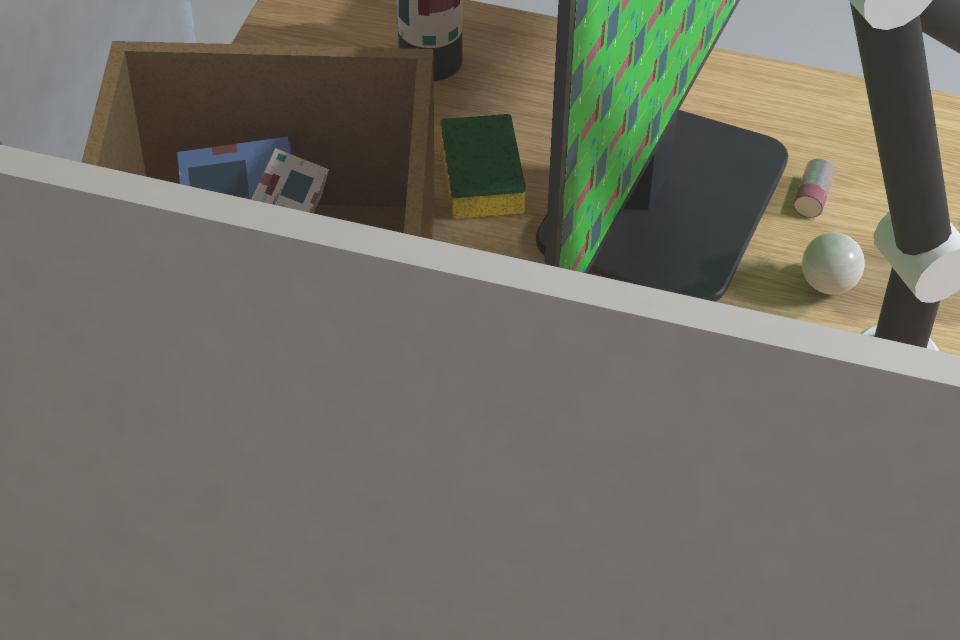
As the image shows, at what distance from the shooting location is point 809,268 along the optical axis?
151.5 centimetres

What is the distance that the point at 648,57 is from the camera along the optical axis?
4.478 feet

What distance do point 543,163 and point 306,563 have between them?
0.59 metres

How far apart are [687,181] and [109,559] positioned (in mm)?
645

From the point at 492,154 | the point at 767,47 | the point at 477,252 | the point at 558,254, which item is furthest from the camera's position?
the point at 767,47

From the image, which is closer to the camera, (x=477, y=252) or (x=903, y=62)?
(x=477, y=252)

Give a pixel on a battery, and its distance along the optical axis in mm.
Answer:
(814,188), 1588 mm

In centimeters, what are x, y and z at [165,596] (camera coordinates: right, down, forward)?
(-21.2, 18.7, 123.9)

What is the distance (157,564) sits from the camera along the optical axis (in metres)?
1.21

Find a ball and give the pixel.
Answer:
[833,263]

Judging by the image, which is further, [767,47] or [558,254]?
[767,47]

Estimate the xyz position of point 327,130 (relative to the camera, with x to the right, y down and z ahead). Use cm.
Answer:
(-12.7, -15.8, 153.6)

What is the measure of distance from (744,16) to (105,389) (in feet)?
7.10

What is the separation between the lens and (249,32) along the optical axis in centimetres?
176.3

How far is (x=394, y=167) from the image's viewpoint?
1.56 metres

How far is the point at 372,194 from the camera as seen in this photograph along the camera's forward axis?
1.59m

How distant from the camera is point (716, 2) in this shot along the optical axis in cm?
153.4

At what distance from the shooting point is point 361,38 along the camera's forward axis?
1758 mm

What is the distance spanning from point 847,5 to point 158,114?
183.4 cm
